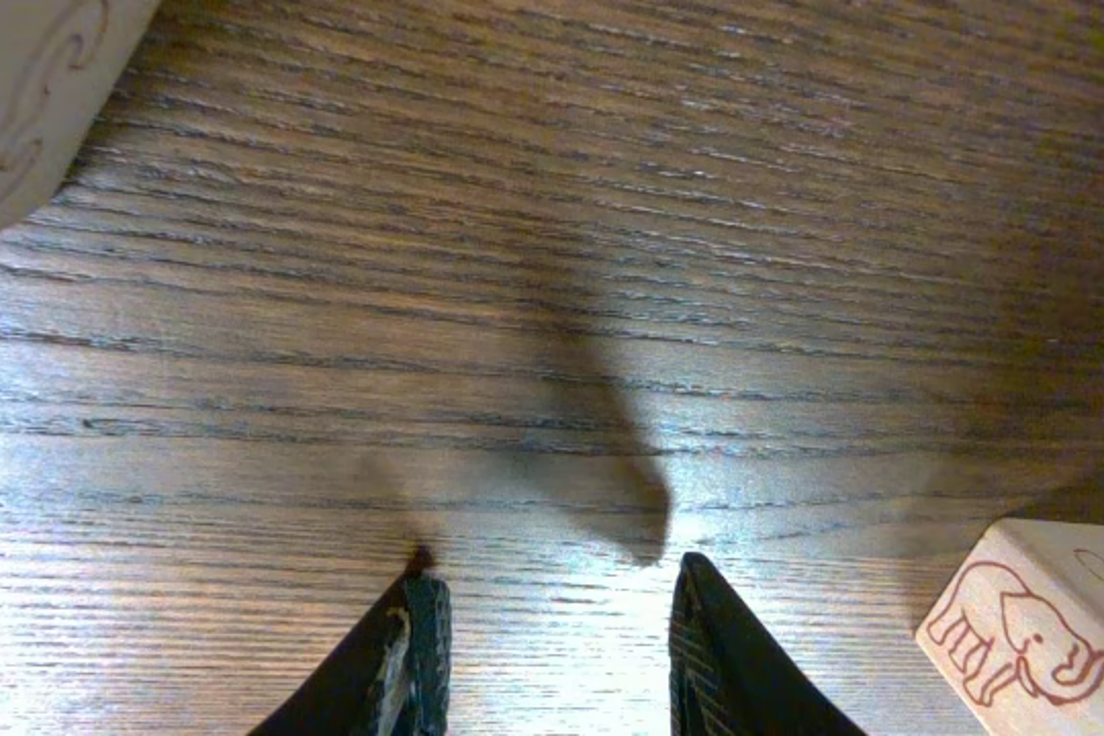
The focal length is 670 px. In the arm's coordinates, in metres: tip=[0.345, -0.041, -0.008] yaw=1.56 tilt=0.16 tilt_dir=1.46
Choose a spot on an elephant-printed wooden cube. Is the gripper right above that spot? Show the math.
Elephant-printed wooden cube: at (1053, 630)
Spot straight below the gripper: (523, 580)
Offset right in the picture ≈ 0.078 m
Offset up in the picture ≈ -0.006 m
Picture right, in the arm's axes = (cos(yaw), sin(yaw)) = (cos(1.56), sin(1.56)) = (0.011, 1.000)
Picture up, in the arm's axes = (-sin(yaw), cos(yaw)) = (-1.000, 0.011)
Move = offset right × picture right + offset up × picture up = 0.078 × (0.011, 1.000) + (-0.006) × (-1.000, 0.011) = (0.007, 0.078) m
Target = tip + move = (0.345, -0.041) + (0.007, 0.078) = (0.352, 0.037) m
Distance to move = √(0.007² + 0.078²) = 0.078 m
Lined up (within 0.02 m)? 0.078 ≥ 0.02, so no
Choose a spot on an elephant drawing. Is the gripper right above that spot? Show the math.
Elephant drawing: at (1008, 636)
Spot straight below the gripper: (523, 580)
Offset right in the picture ≈ 0.077 m
Offset up in the picture ≈ -0.012 m
Picture right, in the arm's axes = (cos(yaw), sin(yaw)) = (cos(1.56), sin(1.56)) = (0.011, 1.000)
Picture up, in the arm's axes = (-sin(yaw), cos(yaw)) = (-1.000, 0.011)
Move = offset right × picture right + offset up × picture up = 0.077 × (0.011, 1.000) + (-0.012) × (-1.000, 0.011) = (0.013, 0.077) m
Target = tip + move = (0.345, -0.041) + (0.013, 0.077) = (0.358, 0.036) m
Distance to move = √(0.013² + 0.077²) = 0.078 m
Lined up (within 0.02 m)? 0.078 ≥ 0.02, so no
